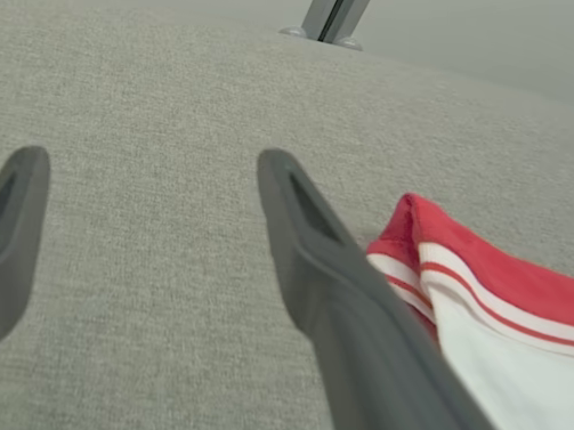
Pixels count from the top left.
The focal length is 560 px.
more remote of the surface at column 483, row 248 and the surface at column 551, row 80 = surface at column 551, row 80
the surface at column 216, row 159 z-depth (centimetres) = 25.4
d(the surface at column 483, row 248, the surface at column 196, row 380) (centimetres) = 13.1
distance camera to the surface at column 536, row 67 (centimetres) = 81.5
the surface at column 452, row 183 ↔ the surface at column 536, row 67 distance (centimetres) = 59.6
